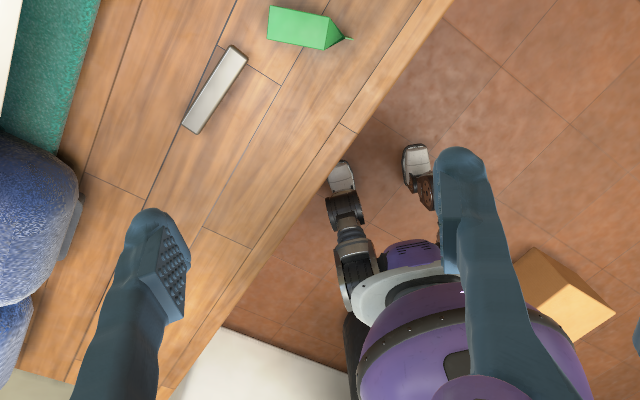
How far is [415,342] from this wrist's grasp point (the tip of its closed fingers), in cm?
54.5

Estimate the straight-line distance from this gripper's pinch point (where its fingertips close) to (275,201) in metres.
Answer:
0.622

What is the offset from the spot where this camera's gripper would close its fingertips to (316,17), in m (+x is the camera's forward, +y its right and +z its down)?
(0.397, 0.001, -0.291)

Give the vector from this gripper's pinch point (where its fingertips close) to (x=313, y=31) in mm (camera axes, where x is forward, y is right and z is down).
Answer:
(406, -4, -274)

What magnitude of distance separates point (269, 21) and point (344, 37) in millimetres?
129

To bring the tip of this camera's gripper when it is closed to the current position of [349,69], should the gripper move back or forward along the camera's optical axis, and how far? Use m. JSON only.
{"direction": "forward", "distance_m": 0.483}

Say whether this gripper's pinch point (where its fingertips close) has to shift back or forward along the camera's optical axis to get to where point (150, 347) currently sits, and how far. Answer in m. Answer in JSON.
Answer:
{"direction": "back", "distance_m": 0.042}

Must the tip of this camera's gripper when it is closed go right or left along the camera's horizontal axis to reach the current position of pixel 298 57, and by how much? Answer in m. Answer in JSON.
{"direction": "left", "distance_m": 0.032}

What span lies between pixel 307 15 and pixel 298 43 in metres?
0.043

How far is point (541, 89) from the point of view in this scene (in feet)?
4.393

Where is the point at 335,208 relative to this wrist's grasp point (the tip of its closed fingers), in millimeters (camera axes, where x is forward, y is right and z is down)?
(984, 58, 25)

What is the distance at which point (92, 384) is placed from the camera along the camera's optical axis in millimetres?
73

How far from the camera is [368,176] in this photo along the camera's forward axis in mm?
1506

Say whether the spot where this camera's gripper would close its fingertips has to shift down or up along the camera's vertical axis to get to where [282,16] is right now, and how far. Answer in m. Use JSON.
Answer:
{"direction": "up", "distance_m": 0.291}

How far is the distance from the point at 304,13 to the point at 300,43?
43 millimetres

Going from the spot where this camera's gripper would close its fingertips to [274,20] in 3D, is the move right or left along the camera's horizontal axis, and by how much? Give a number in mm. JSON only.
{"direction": "left", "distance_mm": 65}

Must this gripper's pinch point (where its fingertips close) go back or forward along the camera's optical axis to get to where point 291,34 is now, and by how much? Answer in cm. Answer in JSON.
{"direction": "forward", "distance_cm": 40.7}

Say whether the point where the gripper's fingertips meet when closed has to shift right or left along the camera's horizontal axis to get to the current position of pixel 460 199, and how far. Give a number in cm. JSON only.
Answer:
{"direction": "right", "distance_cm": 4.8}

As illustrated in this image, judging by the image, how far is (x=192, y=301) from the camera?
893mm

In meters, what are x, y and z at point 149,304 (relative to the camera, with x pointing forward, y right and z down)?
(0.100, -0.051, 0.031)
